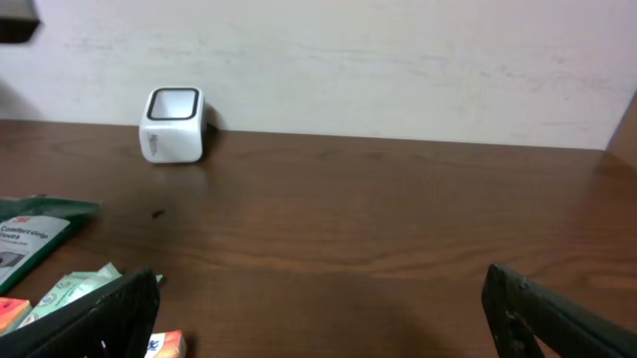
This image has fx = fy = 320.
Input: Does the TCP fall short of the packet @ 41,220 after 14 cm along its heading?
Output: Yes.
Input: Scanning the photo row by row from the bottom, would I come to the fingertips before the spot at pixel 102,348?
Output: No.
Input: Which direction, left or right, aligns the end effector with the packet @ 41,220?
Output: Left.
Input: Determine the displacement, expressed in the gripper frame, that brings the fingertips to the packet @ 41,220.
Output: 30.0 cm left, 11.6 cm down, 22.3 cm forward.
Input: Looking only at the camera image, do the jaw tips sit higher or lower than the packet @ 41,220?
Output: Lower.
